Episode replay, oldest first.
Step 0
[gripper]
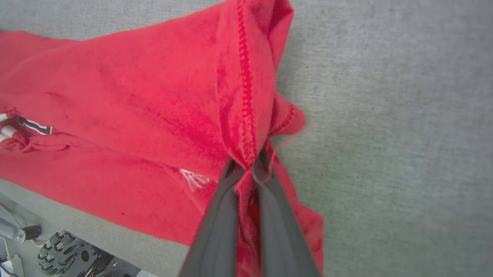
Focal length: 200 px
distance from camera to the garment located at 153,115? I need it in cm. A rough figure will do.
approximately 14 centimeters

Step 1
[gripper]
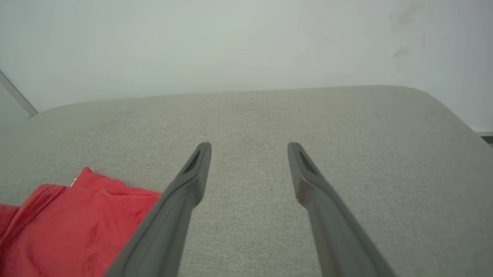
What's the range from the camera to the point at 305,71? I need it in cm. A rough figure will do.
approximately 60 centimeters

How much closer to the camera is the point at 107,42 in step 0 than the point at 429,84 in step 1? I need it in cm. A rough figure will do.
43 centimeters

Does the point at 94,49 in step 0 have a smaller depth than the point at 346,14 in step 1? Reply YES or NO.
YES

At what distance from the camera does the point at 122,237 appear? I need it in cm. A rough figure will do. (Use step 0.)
approximately 16 centimeters

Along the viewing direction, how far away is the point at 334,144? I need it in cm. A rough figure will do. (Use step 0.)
approximately 11 centimeters

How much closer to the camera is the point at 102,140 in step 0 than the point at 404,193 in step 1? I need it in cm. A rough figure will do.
9 centimeters

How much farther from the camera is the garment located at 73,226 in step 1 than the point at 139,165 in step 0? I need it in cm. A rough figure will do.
7 centimeters

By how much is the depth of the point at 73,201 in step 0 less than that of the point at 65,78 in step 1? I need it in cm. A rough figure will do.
56 centimeters

